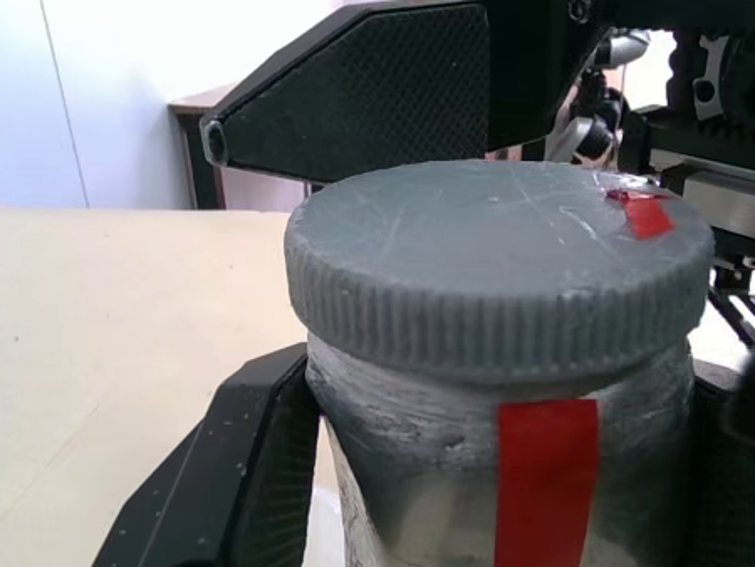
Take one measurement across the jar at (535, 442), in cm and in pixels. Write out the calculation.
Actual span: about 4.1 cm
Opposite edges: (334, 442), (687, 442)
Apparent span = 687 - 334 = 353 px
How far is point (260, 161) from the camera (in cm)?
9.2
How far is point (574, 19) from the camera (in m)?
0.12
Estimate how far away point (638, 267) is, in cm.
6.3
